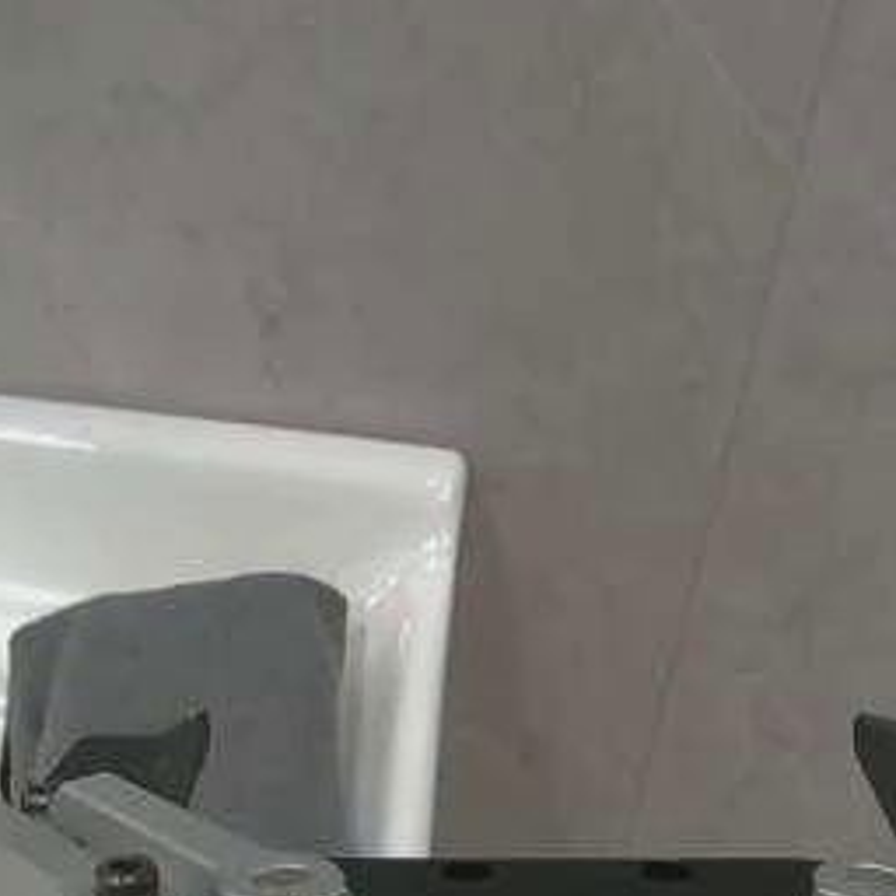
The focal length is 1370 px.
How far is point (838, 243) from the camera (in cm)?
43.2
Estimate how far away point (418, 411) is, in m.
0.470
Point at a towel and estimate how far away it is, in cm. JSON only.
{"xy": [187, 680], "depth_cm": 38.2}
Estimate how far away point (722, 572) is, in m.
0.500
